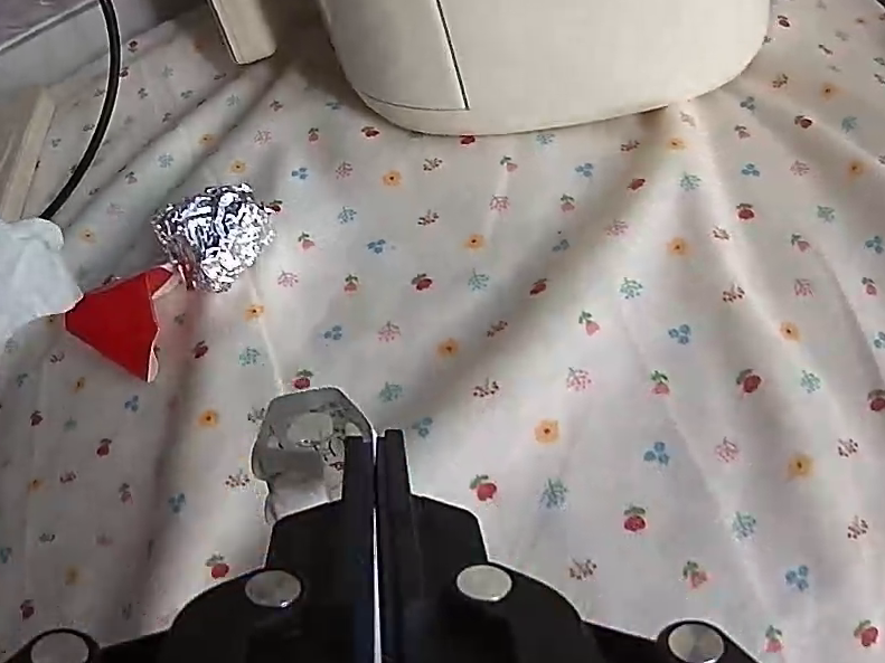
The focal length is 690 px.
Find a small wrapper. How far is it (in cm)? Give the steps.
Position in the image: (217, 231)
Endpoints: (171, 262), (267, 208)
Span in the image = √((267 - 171)² + (262 - 208)²) = 110 px
True span ≈ 4.3 cm
Depth = focal length · true span / span in the image = 690 · 4.3 / 110 = 27.0 cm
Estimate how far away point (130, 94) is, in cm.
40.2
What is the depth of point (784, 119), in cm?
24.2
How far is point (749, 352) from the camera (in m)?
0.193
